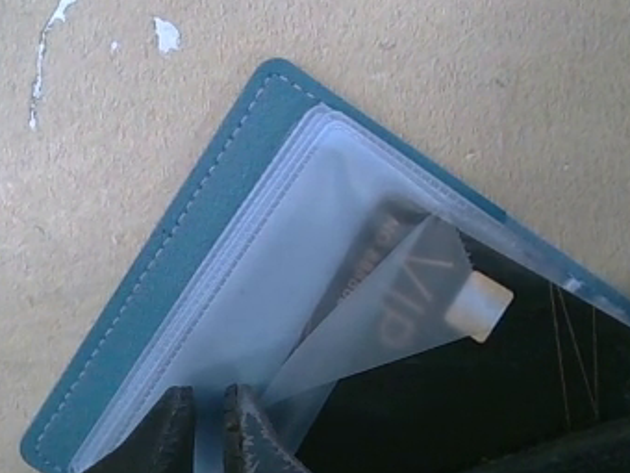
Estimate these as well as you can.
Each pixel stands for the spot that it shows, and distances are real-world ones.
d(the spot at (384, 82), the spot at (17, 56)): 7.7 cm
the spot at (228, 149) to the spot at (254, 459) depth separation: 5.3 cm
distance camera to the spot at (264, 384): 15.4 cm
